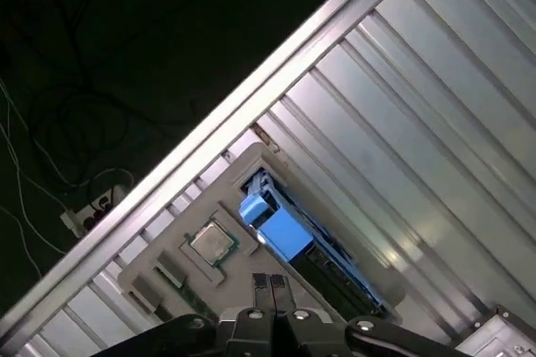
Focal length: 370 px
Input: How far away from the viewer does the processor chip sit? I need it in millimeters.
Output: roughly 354 mm
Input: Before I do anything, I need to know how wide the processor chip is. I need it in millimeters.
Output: roughly 35 mm
